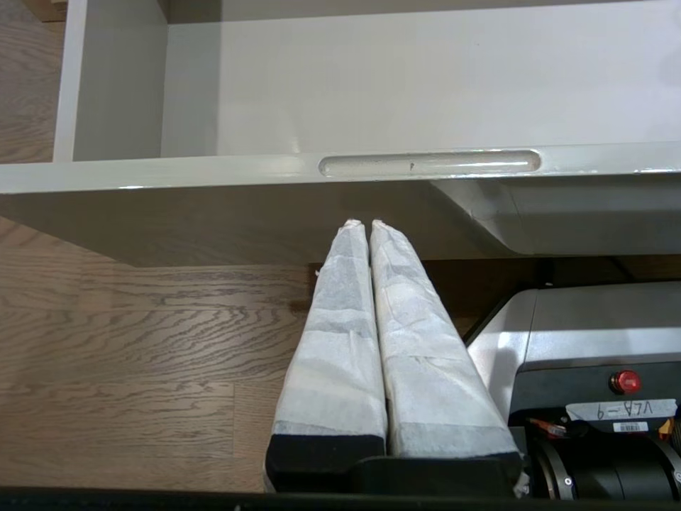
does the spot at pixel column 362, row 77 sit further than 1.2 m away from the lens no
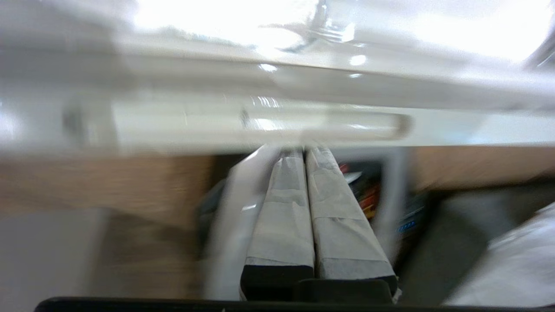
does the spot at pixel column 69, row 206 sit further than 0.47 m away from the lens yes
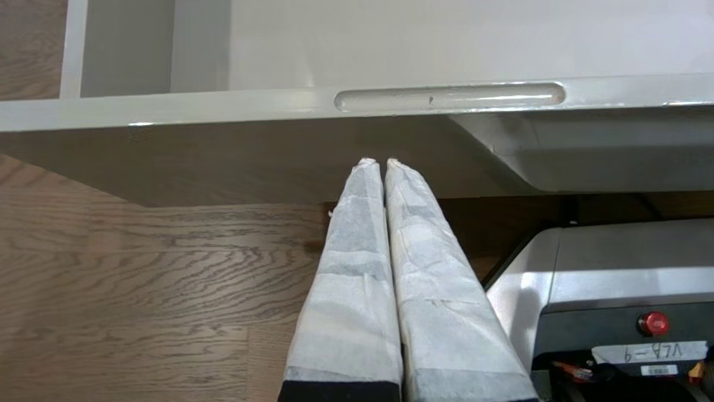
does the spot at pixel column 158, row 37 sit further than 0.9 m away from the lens no
